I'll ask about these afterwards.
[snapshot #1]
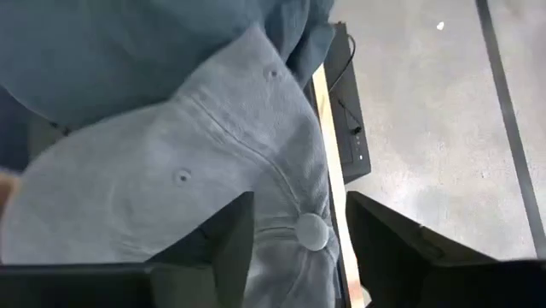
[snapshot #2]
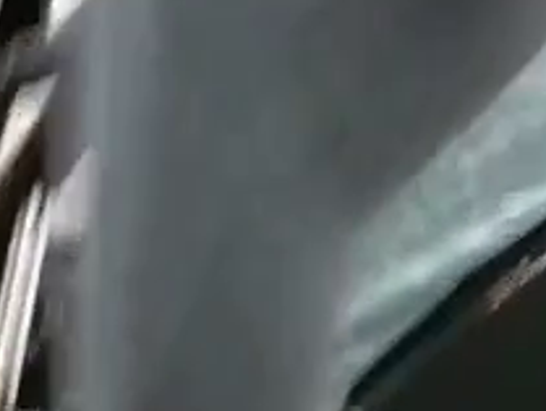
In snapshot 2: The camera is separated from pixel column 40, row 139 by 591mm.
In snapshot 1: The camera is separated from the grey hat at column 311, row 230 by 122mm.
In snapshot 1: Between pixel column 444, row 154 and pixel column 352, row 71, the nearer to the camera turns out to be pixel column 352, row 71.
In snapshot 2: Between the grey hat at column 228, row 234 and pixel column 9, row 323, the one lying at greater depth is pixel column 9, row 323.
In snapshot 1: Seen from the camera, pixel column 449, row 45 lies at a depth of 1492mm.
